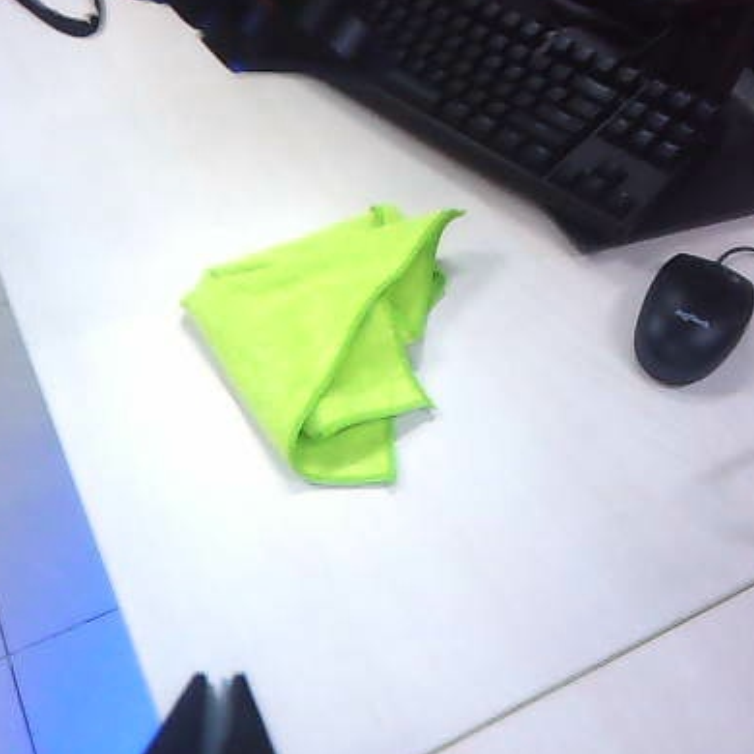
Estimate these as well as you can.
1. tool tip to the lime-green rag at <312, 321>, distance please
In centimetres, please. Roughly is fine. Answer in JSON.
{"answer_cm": 44}
